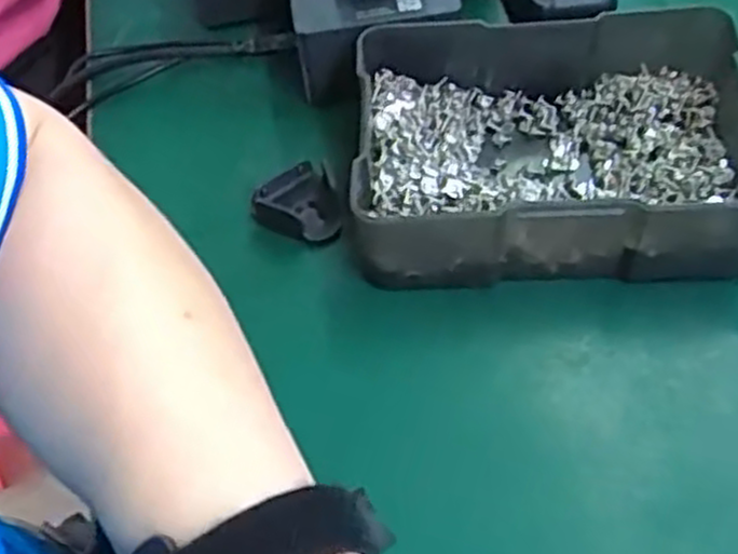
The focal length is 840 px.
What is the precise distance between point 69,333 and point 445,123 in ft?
0.692

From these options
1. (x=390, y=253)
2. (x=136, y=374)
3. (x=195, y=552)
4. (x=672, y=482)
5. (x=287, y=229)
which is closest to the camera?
(x=195, y=552)

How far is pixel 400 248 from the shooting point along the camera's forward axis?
0.321 meters

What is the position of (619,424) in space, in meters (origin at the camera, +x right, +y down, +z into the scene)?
(0.091, 0.054, 0.306)

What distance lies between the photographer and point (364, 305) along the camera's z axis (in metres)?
0.343

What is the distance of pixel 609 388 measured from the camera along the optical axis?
31.5 centimetres

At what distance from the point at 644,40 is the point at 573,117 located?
1.74 inches

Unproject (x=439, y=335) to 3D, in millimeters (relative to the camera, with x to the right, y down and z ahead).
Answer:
(28, 23, 333)

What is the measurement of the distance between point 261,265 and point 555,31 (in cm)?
16.7

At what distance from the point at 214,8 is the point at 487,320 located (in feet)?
0.762

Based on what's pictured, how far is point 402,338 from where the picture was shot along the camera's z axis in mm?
333

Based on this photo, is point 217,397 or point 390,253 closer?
point 217,397

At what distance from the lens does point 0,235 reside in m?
0.244

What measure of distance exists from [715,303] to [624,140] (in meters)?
0.086

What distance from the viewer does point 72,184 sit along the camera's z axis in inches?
10.44

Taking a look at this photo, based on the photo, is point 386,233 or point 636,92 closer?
point 386,233

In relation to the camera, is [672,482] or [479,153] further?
[479,153]

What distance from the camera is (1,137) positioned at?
24.8 cm

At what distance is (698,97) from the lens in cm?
37.8

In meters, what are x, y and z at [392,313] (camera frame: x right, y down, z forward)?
(0.009, 0.015, 0.339)

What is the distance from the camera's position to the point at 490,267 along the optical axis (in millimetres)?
335

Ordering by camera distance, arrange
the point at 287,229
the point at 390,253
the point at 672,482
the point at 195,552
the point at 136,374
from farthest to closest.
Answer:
the point at 287,229
the point at 390,253
the point at 672,482
the point at 136,374
the point at 195,552

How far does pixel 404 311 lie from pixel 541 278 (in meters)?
0.057
